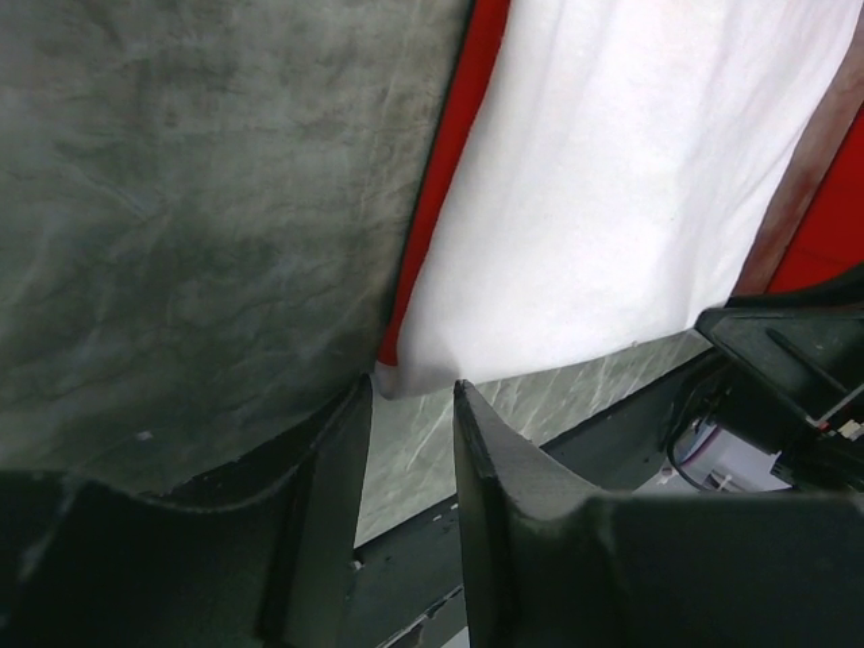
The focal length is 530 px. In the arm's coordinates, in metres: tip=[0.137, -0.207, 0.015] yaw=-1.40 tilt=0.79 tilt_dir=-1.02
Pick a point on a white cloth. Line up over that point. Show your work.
White cloth: at (640, 124)
Going straight down, the gripper lands at: (405, 387)
Error right in the picture ≈ 0.091 m
Error up in the picture ≈ 0.058 m
Picture right, in the arm's axes = (cos(yaw), sin(yaw)) = (cos(-1.40), sin(-1.40)) = (0.170, -0.985)
Picture up, in the arm's axes = (-sin(yaw), cos(yaw)) = (0.985, 0.170)
Move = error right × picture right + error up × picture up = 0.091 × (0.170, -0.985) + 0.058 × (0.985, 0.170) = (0.073, -0.080) m
New position = tip + move = (0.137, -0.207) + (0.073, -0.080) = (0.210, -0.287) m
Distance to move = √(0.073² + (-0.080)²) = 0.108 m
Already lined up (within 0.02 m)? 0.108 ≥ 0.02, so no
